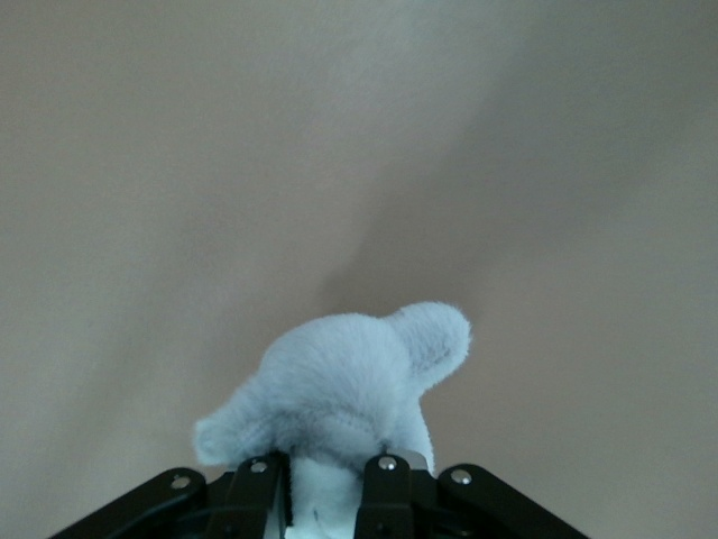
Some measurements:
Please give distance of point (269, 451) from point (319, 224). (in centimetres) -> 14.4
Please give distance of point (496, 164) from point (237, 279). (in centimetres) -> 16.2
Please give distance of point (530, 113) from point (92, 486). (in centimetres) -> 35.4
does point (530, 113) exceed 50 centimeters in distance from the camera
True or false? -> false
